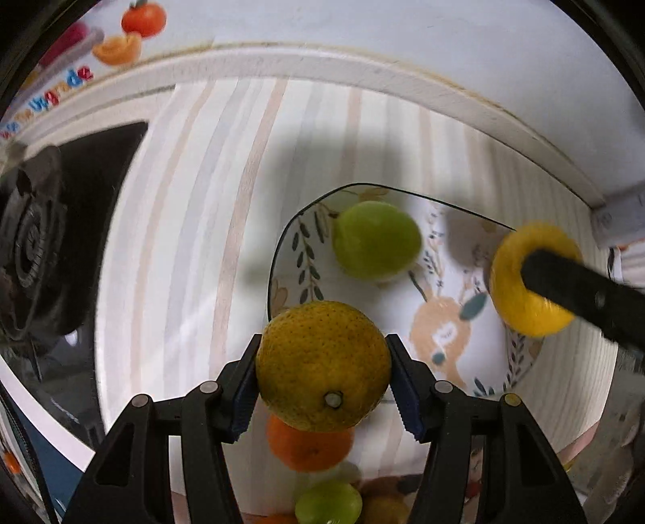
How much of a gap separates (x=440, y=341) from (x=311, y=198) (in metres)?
0.162

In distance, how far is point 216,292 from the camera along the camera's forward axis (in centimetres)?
18.3

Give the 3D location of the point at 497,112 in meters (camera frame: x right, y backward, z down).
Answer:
(0.204, -0.190, -0.190)

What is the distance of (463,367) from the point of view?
0.186m

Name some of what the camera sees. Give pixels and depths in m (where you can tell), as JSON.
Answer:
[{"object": "floral plate", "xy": [456, 323], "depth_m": 0.193}, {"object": "striped counter", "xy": [194, 242], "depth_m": 0.185}, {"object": "green fruit", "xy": [327, 504]}, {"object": "black stove", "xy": [52, 242]}, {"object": "lemon", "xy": [509, 287]}, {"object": "white wall ledge", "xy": [363, 69], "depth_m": 0.186}]

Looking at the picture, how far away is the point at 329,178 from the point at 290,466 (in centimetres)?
23.1

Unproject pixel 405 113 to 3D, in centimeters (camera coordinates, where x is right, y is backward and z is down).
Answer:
(8.9, -21.8, -17.5)

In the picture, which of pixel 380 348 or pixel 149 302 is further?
pixel 149 302

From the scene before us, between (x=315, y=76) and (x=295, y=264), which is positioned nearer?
(x=295, y=264)

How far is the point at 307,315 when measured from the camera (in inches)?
3.63

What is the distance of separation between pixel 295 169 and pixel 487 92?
241 mm

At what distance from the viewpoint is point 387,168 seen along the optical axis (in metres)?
0.209

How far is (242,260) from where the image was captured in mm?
188

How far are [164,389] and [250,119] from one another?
264 millimetres

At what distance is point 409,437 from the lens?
0.186 metres

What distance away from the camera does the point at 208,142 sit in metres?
0.194

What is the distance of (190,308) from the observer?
179 mm

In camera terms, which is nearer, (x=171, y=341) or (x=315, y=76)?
(x=171, y=341)
